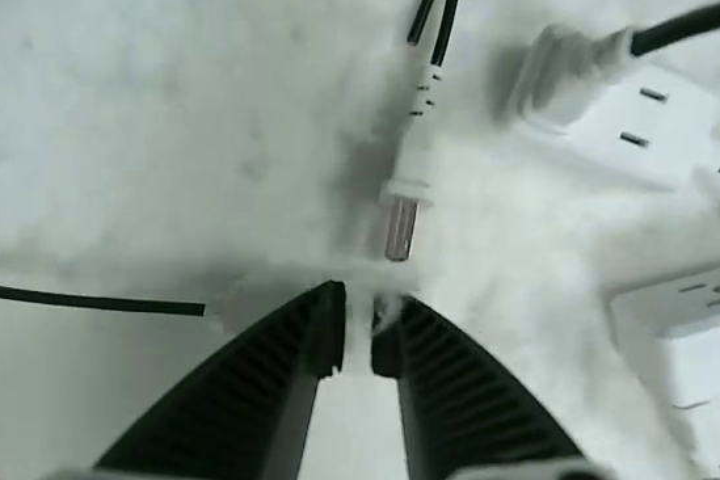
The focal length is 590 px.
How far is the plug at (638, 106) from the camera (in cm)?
14.3
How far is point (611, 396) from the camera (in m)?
0.160
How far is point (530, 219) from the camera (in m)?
0.162
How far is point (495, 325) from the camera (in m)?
0.162
